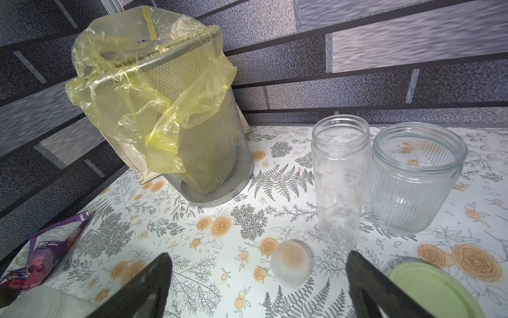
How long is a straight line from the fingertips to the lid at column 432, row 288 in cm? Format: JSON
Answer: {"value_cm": 24.3}
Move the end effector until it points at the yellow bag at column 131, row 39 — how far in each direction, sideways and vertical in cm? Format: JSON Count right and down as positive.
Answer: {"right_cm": -24.2, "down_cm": -13.0}
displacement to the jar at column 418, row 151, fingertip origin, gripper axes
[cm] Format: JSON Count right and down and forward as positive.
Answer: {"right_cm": 18.3, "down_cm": -0.6, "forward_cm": 12.3}
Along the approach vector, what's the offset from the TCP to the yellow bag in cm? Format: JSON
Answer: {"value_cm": 33.4}
